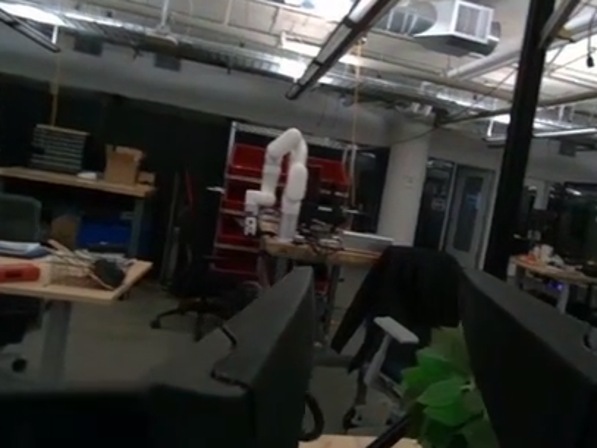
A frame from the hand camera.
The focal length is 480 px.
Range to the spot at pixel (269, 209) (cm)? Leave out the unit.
259.0
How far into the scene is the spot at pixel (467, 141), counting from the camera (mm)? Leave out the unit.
5479
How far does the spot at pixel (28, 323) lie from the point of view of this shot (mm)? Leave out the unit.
2428
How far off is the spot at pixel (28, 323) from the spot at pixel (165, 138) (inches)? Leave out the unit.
103.3
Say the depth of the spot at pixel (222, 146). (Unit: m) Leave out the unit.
4.800
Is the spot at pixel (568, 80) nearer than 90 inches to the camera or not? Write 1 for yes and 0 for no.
0
